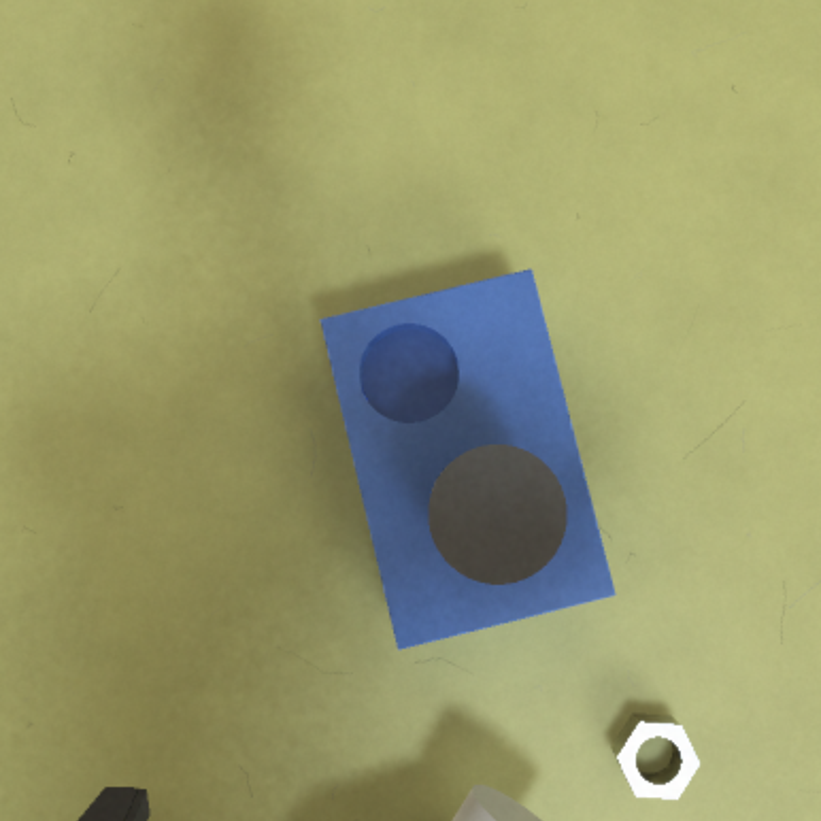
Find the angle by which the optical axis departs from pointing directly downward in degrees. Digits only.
4
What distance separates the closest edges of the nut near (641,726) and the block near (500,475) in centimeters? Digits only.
3.8
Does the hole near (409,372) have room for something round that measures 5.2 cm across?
No.
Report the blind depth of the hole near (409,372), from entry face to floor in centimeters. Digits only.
1.0
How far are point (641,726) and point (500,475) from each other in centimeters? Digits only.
10.5
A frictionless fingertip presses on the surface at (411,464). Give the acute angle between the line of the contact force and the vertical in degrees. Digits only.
0
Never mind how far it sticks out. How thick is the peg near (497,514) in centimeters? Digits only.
2.8
